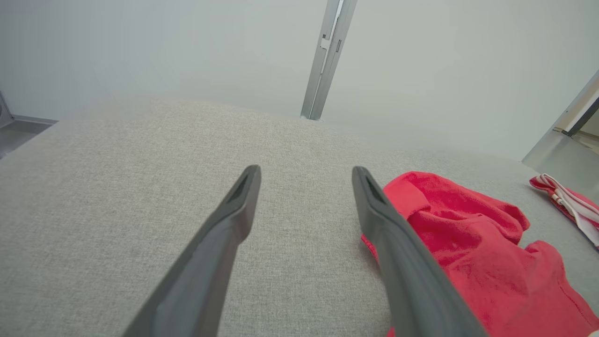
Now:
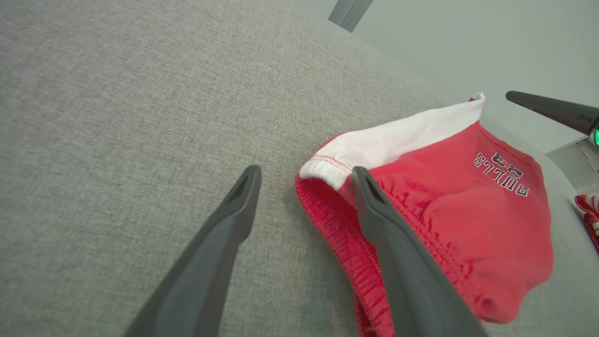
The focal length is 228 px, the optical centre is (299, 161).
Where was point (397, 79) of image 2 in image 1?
[349, 141]
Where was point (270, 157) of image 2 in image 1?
[275, 199]
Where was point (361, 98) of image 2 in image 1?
[324, 158]
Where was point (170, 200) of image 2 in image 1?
hidden
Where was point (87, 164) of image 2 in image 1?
[191, 217]
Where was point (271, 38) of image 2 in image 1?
[263, 140]
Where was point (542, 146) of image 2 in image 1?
[515, 154]
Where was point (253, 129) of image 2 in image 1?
[264, 188]
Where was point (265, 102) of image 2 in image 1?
[267, 173]
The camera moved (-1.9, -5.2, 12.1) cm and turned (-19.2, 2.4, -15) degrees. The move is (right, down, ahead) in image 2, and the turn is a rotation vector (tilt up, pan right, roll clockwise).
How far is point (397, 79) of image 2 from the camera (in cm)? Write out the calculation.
Match in image 1: (349, 141)
Lens distortion: small
Corrected for the turn = (349, 141) rotated by (19.2, -2.4, 15) degrees = (357, 74)
Shift in x = 357 - 397 = -40 px
Pixels from centre = 357 - 299 = 58 px
Depth = (focal length · move right - pixels from centre · move ahead) / shift = (228 · (-1.9) - 58 · 12.1) / (-40) = (-433.2 - 701.8) / (-40) = -1135 / (-40) = 28.4 cm
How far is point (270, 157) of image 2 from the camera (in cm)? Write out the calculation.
Match in image 1: (275, 199)
Lens distortion: small
Corrected for the turn = (275, 199) rotated by (19.2, -2.4, 15) degrees = (266, 114)
Shift in y = 114 - 157 = -43 px
Pixels from centre = 114 - 161 = -47 px
Depth = (focal length · move down - pixels from centre · move ahead) / shift = (228 · (-5.2) - (-47) · 12.1) / (-43) = (-1185.6 - (-568.7)) / (-43) = -616.9 / (-43) = 14.3 cm
